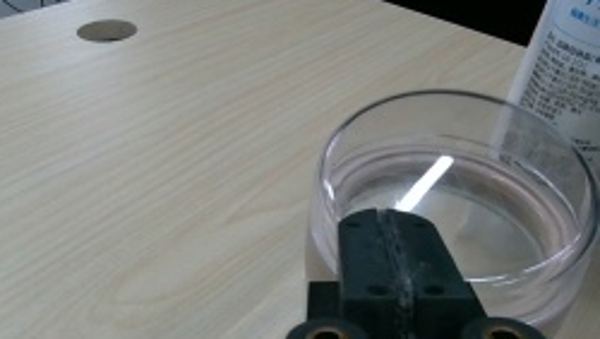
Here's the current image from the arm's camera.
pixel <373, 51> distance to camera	470 mm.
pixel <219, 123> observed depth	358 mm.
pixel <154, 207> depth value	285 mm.
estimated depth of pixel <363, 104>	390 mm.
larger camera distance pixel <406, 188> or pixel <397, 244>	Pixel <406, 188>.
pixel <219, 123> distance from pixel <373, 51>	180 mm.
